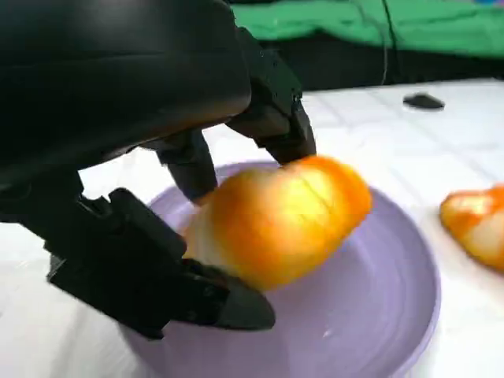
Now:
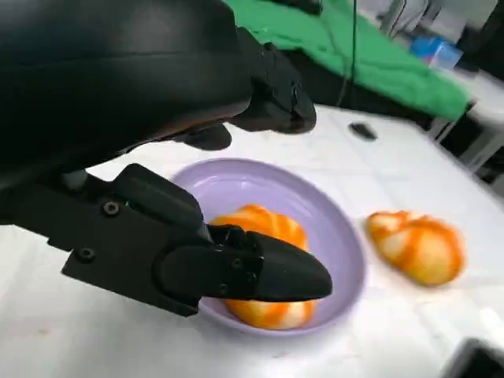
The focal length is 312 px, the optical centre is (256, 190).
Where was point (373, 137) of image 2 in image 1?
[439, 106]
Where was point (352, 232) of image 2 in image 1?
[416, 231]
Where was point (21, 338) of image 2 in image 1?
out of view
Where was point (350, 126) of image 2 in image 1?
[404, 100]
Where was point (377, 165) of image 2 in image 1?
[449, 137]
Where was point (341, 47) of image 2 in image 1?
[371, 14]
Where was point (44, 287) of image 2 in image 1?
out of view
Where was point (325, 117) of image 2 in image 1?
[368, 98]
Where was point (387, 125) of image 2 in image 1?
[456, 89]
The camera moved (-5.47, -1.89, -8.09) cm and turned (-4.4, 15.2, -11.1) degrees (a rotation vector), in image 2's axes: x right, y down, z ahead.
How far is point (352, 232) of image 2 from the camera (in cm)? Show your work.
Match in image 1: (416, 231)
Lens distortion: small
Without the rotation = (416, 231) rotated by (4.4, -15.2, 11.1) degrees = (314, 224)
Disparity in x = 314 − 352 = -38 px
Pixels from centre = 314 − 256 = 58 px
Depth = (focal length × move right − pixels from centre × move ahead) / disparity = (312 × (-5.47) − 58 × (-8.09)) / (-38) = (-1706.64 − (-469.22)) / (-38) = -1237.42 / (-38) = 32.6 cm
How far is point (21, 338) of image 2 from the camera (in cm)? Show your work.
Match in image 1: out of view, so can't triangulate
Depth ≈ 18.8 cm
